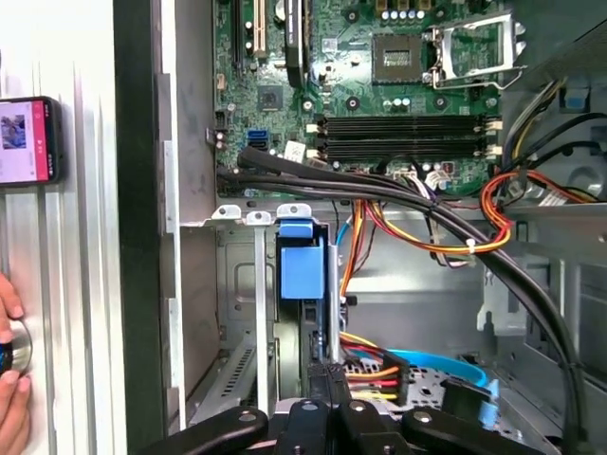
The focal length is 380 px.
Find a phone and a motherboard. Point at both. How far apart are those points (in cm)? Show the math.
Phone: pixel (30, 120), depth ≈ 33.8 cm
Motherboard: pixel (323, 87), depth ≈ 32.4 cm
Offset in the image plane ≈ 26.8 cm
Depth offset = 33.8 − 32.4 = 1.4 cm
Total distance = √(offset in the image plane² + depth offset²) = √(26.8² + 1.4²) = 26.8 cm
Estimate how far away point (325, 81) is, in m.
0.324
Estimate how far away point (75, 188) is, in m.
0.352
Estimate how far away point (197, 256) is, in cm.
29.1
